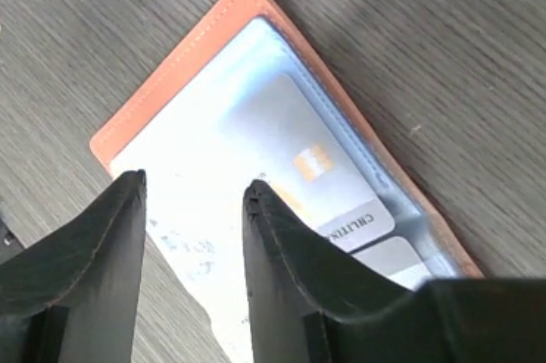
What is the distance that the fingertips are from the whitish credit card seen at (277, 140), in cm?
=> 3.5
